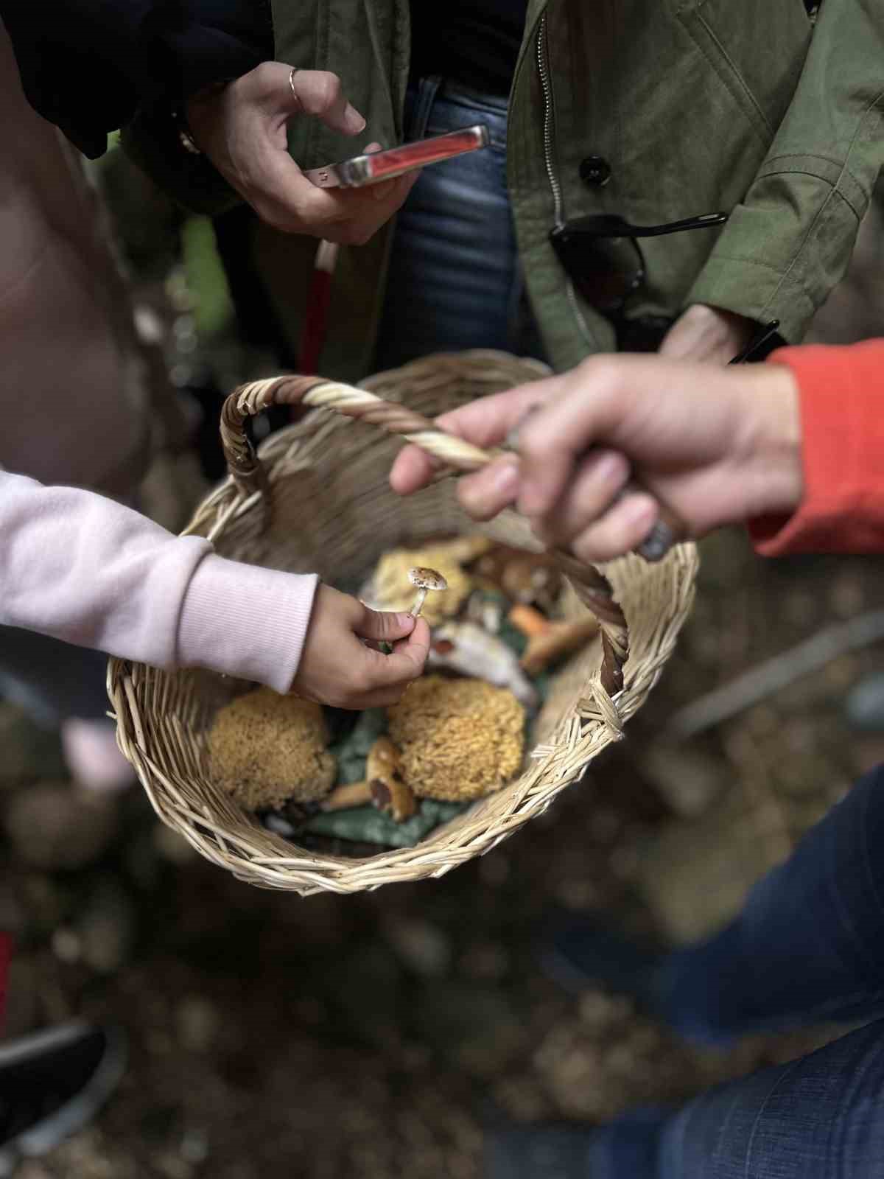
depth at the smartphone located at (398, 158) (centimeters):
78.9
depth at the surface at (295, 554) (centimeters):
107.9
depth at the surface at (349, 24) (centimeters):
81.3
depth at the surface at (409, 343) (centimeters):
116.5
